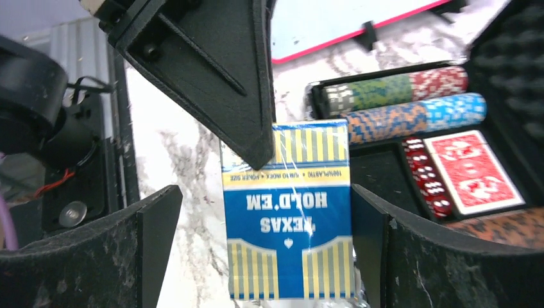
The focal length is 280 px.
the point at (410, 115) distance from viewpoint: 31.0cm
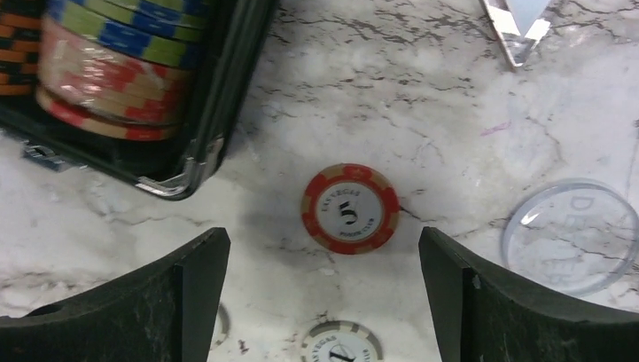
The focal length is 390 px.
the point at (292, 20) distance from viewpoint: 13.4cm
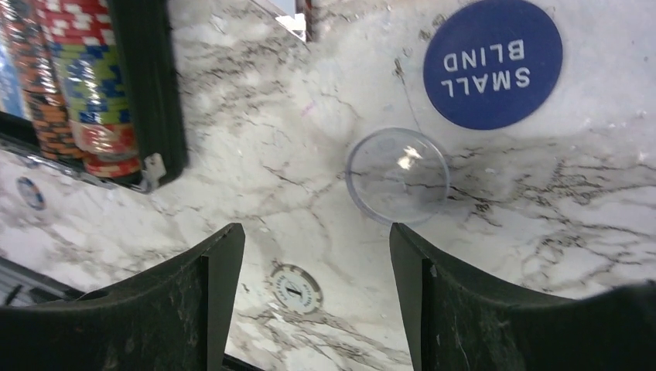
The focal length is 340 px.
the point at (218, 151) distance from viewpoint: 21.2cm
